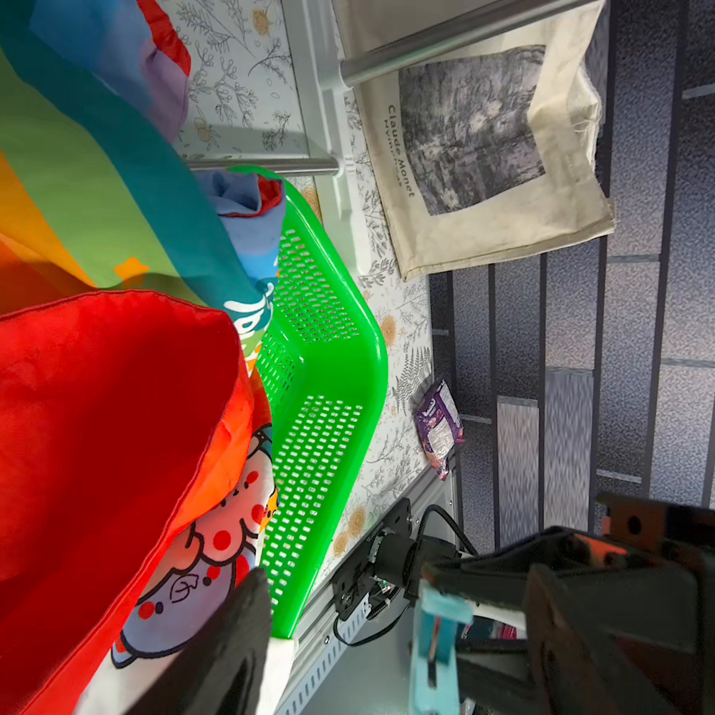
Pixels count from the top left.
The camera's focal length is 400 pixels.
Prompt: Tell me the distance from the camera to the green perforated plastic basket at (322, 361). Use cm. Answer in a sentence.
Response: In camera coordinates, the green perforated plastic basket has a depth of 45.2 cm.

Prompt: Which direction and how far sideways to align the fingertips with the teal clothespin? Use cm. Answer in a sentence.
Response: The TCP must translate sideways to align with the teal clothespin, by 1.5 cm to the right.

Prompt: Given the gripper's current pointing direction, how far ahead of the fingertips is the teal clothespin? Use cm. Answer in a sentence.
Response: The teal clothespin lies ahead of the gripper tips, along the gripper axis, by 1.5 cm.

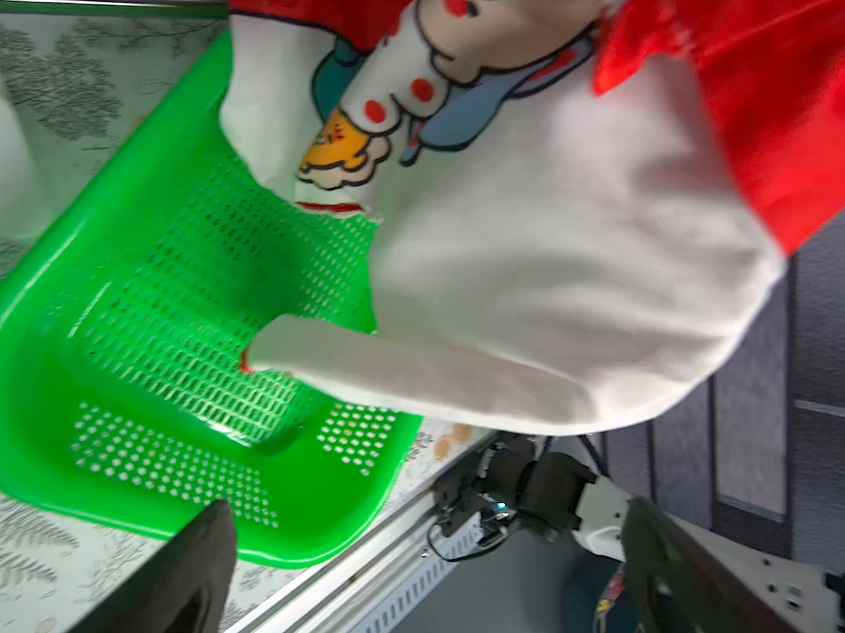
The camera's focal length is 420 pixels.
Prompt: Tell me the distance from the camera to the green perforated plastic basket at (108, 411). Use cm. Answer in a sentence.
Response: In camera coordinates, the green perforated plastic basket has a depth of 27.3 cm.

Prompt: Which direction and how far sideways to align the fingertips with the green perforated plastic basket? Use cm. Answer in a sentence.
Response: The TCP must translate sideways to align with the green perforated plastic basket, by 20.8 cm to the left.

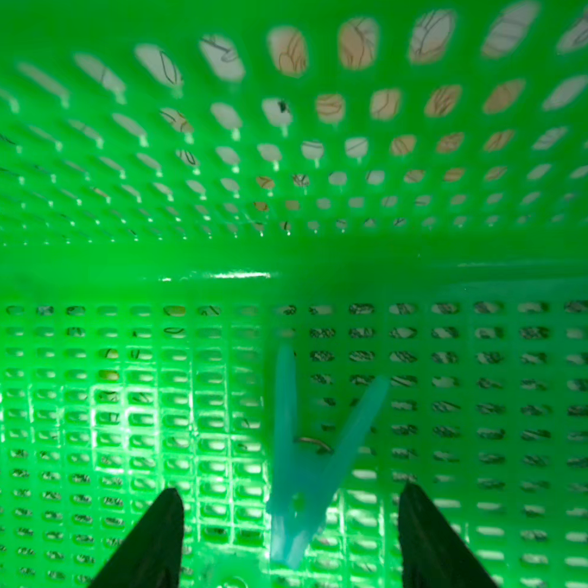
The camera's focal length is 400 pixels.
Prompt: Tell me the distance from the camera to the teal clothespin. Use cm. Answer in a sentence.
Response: In camera coordinates, the teal clothespin has a depth of 12.6 cm.

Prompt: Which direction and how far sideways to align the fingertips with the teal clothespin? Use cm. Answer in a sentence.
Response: The TCP must translate sideways to align with the teal clothespin, by 0.7 cm to the right.

